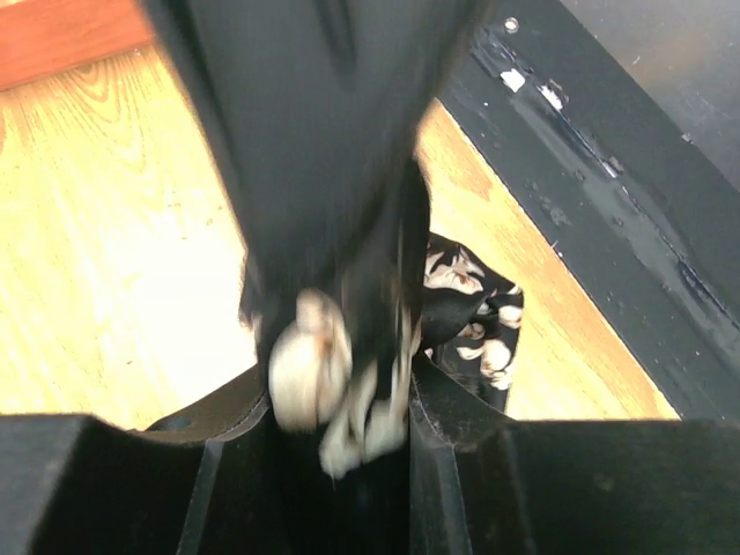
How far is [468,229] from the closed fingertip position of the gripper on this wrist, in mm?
141

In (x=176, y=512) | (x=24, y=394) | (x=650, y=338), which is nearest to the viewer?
(x=176, y=512)

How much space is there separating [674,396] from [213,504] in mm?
257

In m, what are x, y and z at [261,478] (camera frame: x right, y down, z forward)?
(-0.021, 0.037, 0.086)

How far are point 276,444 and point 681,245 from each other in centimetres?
27.5

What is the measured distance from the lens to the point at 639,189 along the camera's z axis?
276 millimetres

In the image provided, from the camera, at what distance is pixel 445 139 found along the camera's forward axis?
284 millimetres

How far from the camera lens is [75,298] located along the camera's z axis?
0.244 meters

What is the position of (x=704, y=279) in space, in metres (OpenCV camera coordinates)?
(0.192, -0.002, 0.259)

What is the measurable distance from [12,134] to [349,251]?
0.307 metres

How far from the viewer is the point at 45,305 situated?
242 mm

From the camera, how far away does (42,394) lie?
0.747 ft

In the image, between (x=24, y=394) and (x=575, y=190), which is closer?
(x=24, y=394)

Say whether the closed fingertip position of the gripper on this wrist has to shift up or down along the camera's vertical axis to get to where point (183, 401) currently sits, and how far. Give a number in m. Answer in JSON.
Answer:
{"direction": "down", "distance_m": 0.042}

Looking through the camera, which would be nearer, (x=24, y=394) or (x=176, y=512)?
(x=176, y=512)

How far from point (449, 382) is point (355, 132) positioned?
2.28 inches

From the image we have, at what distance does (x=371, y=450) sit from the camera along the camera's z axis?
3.40 inches

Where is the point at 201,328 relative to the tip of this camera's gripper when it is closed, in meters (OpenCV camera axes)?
(-0.085, 0.006, 0.092)

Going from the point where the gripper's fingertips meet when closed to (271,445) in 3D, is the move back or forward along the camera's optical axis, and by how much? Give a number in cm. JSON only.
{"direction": "back", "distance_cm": 5.8}

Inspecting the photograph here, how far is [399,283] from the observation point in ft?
0.268

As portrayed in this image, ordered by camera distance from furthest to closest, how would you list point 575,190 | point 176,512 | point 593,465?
point 575,190
point 176,512
point 593,465

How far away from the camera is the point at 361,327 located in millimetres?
80

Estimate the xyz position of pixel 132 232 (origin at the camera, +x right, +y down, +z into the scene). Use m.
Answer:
(-0.138, -0.029, 0.257)

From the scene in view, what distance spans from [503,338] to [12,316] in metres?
0.253

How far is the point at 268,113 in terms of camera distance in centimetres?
6.4

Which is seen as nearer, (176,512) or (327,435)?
(176,512)

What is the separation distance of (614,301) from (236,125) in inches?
9.77
